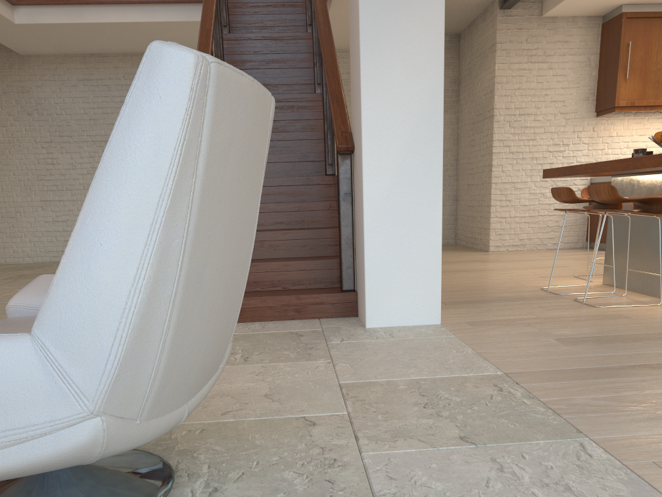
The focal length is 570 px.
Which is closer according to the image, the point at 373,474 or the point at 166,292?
the point at 166,292

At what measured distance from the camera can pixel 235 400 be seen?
83.4 inches

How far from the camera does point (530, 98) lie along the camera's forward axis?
7666mm

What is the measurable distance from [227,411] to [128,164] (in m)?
1.24

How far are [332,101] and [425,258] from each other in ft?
4.18

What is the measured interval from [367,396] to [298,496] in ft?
2.58

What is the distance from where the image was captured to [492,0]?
7709 mm

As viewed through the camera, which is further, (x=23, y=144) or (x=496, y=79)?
(x=23, y=144)

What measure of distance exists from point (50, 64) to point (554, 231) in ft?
24.1

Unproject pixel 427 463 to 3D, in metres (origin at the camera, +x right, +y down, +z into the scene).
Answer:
(0.27, 0.60, 1.53)

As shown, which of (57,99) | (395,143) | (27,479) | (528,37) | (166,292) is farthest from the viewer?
(57,99)

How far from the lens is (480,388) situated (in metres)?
2.16

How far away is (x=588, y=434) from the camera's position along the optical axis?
1688 millimetres

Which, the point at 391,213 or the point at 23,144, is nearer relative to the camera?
the point at 391,213

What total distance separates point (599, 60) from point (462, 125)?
1954mm

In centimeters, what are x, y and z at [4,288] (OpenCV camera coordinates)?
(-327, 41, 577)

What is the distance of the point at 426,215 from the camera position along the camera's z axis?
331cm

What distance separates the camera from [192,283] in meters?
1.13

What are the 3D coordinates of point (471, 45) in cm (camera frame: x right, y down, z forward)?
(193, -275, 856)

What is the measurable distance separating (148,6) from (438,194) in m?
5.51

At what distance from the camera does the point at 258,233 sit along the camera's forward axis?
408 cm

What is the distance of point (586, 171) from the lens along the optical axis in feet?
13.8

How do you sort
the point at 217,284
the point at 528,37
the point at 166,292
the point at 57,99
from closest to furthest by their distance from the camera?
the point at 166,292
the point at 217,284
the point at 528,37
the point at 57,99
